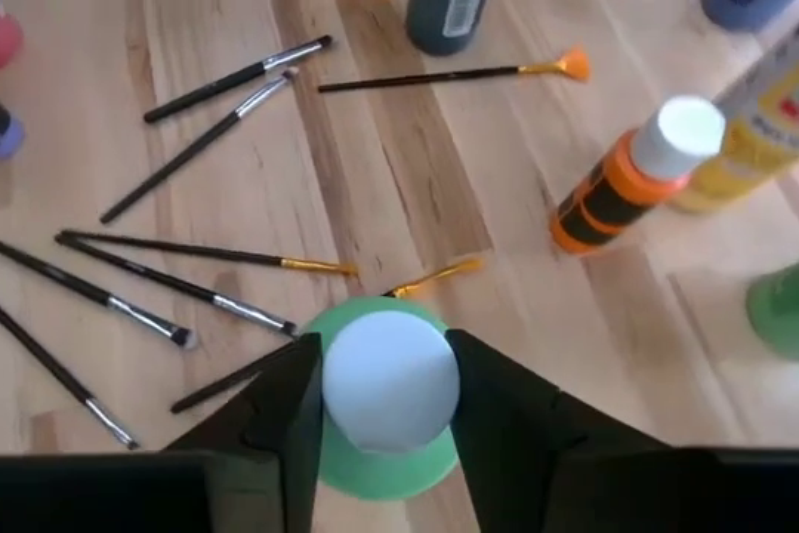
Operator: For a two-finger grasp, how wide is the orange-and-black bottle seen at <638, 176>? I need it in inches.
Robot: 1.2 inches or so.
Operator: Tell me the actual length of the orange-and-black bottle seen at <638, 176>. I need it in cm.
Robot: Roughly 9.9 centimetres at its longest.
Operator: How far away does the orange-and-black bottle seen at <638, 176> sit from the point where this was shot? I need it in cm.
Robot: About 20.6 centimetres from the camera.
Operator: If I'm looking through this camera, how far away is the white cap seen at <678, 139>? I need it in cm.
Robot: The camera is 18.5 centimetres from the white cap seen at <678, 139>.
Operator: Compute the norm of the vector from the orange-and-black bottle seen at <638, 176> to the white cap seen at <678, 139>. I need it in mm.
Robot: The distance is about 24 millimetres.
